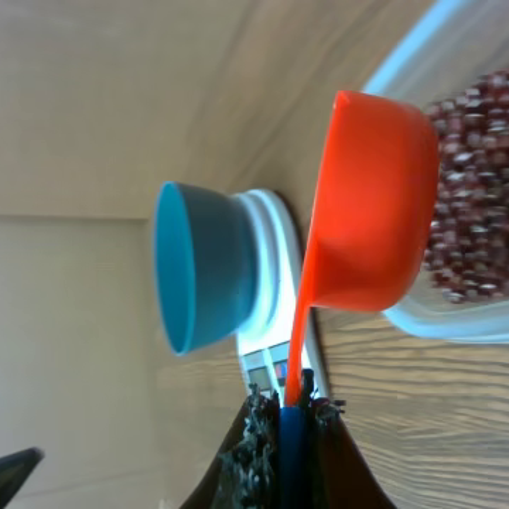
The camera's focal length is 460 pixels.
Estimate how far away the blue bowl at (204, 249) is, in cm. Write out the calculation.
True size ≈ 13.8 cm
Opposite edges: (205, 190), (205, 345)
Size in pixels = 345 − 190 = 155 px
Depth = focal length × true size ÷ size in pixels = 460 × 13.8 ÷ 155 = 41.0 cm
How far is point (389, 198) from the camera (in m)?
0.113
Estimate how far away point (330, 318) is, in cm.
38.3
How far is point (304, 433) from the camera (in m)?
0.078
